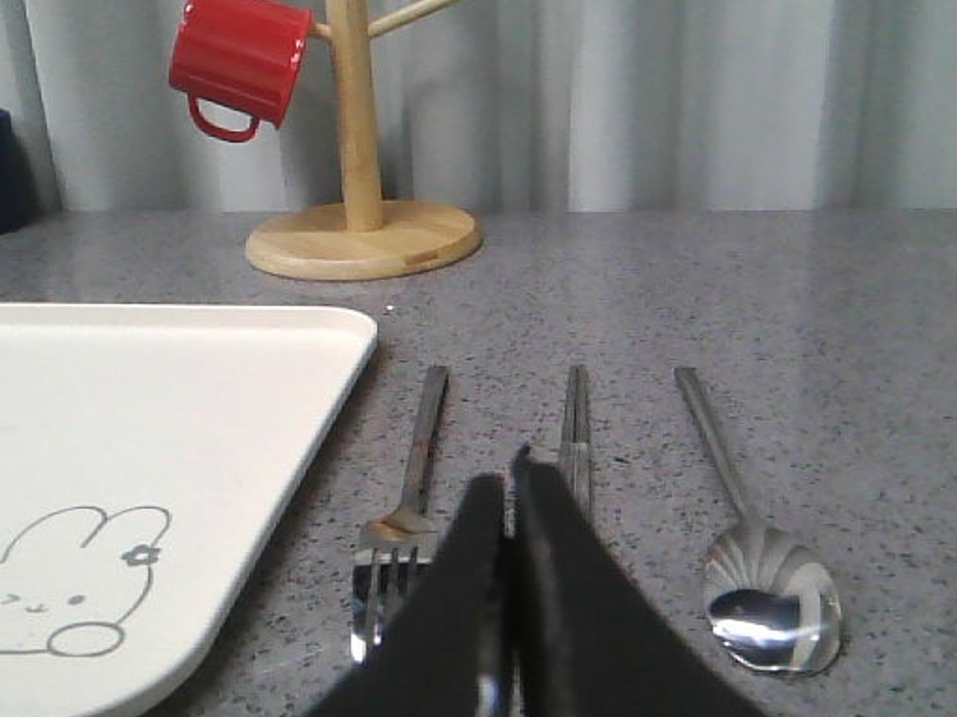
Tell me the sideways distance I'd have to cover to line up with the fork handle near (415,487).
left 33 millimeters

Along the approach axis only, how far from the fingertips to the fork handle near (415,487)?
180 millimeters

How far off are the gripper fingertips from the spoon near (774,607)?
163 millimeters

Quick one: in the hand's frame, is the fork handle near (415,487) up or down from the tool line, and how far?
down 108 millimeters

